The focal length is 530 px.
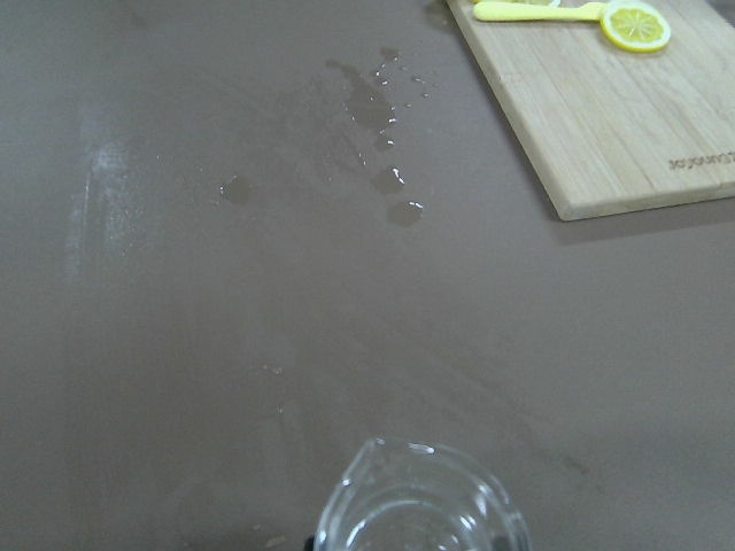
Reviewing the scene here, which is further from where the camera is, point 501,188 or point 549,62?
point 549,62

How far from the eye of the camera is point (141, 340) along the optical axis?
0.312 m

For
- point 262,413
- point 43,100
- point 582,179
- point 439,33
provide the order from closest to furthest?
point 262,413 < point 582,179 < point 43,100 < point 439,33

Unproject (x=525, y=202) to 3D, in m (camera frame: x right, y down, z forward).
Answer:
(0.112, -0.051, 0.379)

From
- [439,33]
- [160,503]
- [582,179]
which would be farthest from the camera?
[439,33]

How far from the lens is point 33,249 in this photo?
1.154 feet

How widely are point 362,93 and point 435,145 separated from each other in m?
0.087

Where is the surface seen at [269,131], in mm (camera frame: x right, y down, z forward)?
(-79, -113, 422)

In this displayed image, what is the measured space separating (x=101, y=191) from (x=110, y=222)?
33 mm

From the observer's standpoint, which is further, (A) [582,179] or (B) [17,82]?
(B) [17,82]

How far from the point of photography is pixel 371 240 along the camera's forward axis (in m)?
0.358

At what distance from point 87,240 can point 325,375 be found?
19.2 centimetres

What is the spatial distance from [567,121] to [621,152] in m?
0.047

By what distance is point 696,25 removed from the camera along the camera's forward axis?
0.485 meters

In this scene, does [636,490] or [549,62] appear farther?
[549,62]

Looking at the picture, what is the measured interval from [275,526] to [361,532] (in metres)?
0.042

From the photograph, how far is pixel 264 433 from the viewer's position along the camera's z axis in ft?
0.920

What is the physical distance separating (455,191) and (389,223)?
0.057m

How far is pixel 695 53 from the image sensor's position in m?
0.459

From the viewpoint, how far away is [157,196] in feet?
1.249

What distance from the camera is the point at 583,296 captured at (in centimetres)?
33.2

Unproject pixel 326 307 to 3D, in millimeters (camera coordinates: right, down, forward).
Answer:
(-26, 20, 326)

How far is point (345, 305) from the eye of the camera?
1.073 ft
